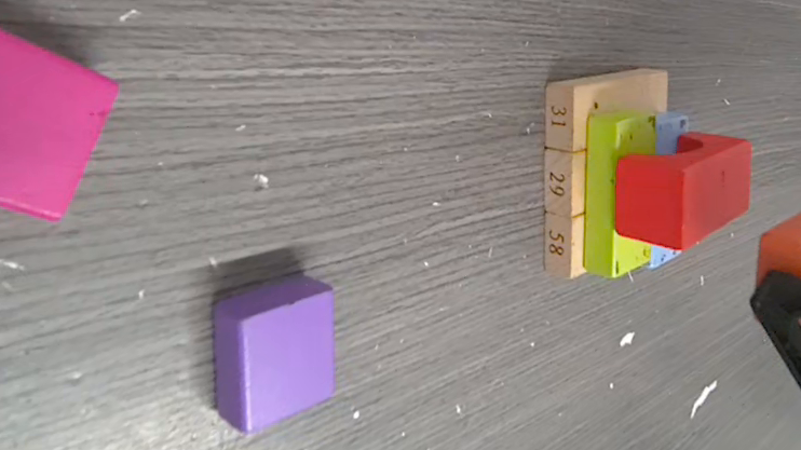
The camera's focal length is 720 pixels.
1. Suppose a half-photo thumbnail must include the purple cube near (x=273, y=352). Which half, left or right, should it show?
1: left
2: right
1
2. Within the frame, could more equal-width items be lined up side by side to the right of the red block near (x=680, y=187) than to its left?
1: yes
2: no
2
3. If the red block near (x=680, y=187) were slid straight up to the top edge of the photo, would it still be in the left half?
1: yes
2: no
2
